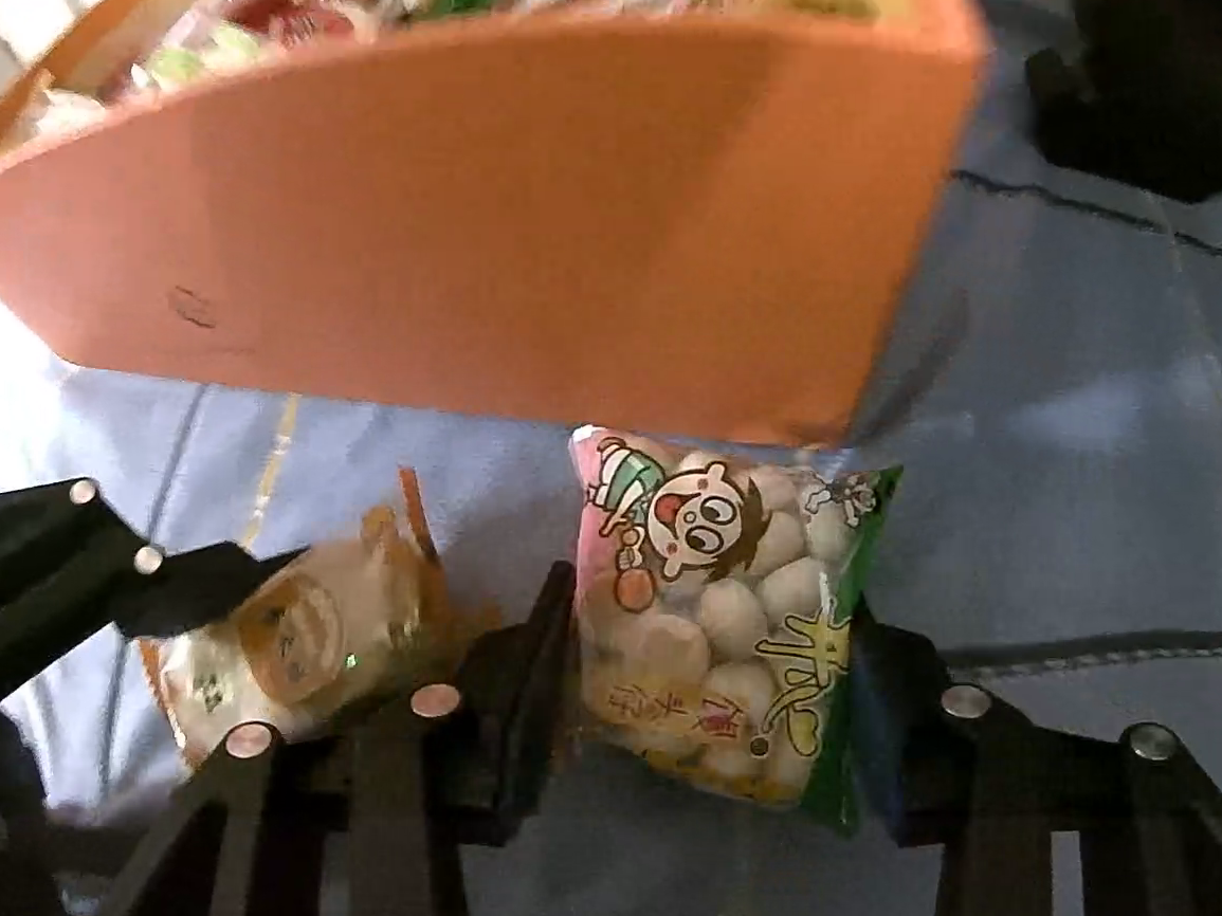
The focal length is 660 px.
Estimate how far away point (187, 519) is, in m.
0.158
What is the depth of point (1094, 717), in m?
0.133
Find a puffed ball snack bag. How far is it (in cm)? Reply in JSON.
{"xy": [733, 623], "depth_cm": 10.2}
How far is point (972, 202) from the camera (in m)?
0.217
